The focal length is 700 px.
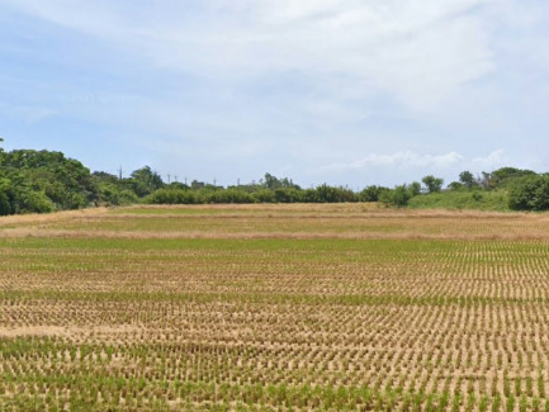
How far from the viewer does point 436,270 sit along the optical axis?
27663 millimetres

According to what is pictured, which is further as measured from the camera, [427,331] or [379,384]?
[427,331]

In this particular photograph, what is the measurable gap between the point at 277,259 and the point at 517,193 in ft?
171

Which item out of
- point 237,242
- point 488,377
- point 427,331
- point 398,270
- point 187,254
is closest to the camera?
point 488,377

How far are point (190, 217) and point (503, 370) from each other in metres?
57.6

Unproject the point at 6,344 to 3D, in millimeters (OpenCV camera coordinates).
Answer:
(-5514, 2850, 14274)

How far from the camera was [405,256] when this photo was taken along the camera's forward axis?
32.7 m

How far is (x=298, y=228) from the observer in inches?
2057

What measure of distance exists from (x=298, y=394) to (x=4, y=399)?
4489 millimetres

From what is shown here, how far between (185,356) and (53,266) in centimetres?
1657

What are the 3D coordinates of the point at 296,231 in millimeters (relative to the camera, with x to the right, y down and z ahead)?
(1504, 1786, 49365)

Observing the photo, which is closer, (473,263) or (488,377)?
(488,377)

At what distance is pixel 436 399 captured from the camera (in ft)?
35.2

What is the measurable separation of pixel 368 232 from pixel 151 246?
15.8 meters

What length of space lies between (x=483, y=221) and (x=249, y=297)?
42619mm

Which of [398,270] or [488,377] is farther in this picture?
[398,270]

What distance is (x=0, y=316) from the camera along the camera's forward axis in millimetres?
17608

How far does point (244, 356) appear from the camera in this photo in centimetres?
1356

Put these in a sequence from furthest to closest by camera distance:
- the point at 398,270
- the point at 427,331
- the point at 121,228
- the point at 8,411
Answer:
the point at 121,228, the point at 398,270, the point at 427,331, the point at 8,411

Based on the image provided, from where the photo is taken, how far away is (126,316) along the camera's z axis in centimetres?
1783

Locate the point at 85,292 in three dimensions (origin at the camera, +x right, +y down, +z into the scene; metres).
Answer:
(-5.90, 2.69, 21.70)

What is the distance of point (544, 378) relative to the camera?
12.1 m

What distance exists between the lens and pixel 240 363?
13102mm
